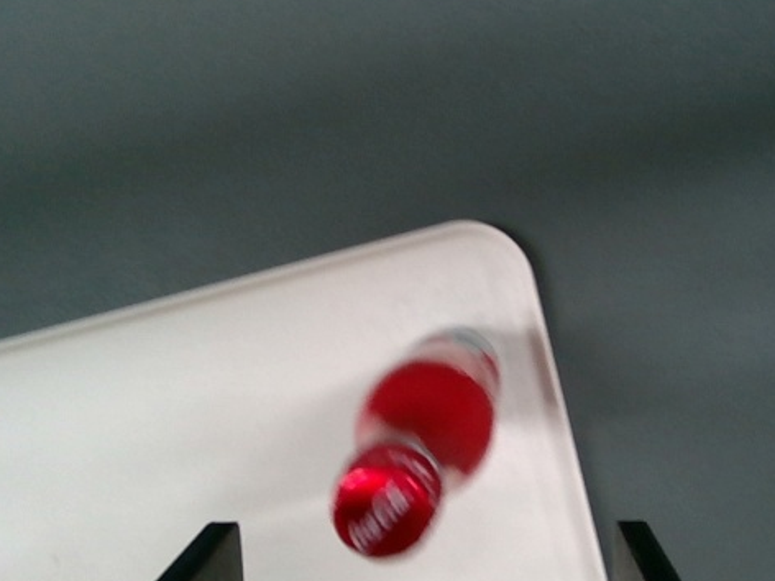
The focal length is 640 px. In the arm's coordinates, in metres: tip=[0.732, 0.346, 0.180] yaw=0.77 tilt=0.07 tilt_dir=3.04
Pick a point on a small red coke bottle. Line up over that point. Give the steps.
Small red coke bottle: at (375, 509)
Going straight down, the gripper lands at: (437, 475)
Gap right in the picture ~ -0.019 m
Gap up in the picture ~ -0.008 m
Picture right, in the arm's axes = (cos(yaw), sin(yaw)) = (cos(0.77), sin(0.77)) = (0.718, 0.696)
Picture up, in the arm's axes = (-sin(yaw), cos(yaw)) = (-0.696, 0.718)
Move = gap right * picture right + gap up * picture up = -0.019 * (0.718, 0.696) + (-0.008) * (-0.696, 0.718) = (-0.008, -0.019) m
Target = tip + move = (0.732, 0.346) + (-0.008, -0.019) = (0.724, 0.327) m
Length of the move = sqrt((-0.008)**2 + (-0.019)**2) = 0.021 m
Already lined up (within 0.02 m)? 0.021 >= 0.02, so no
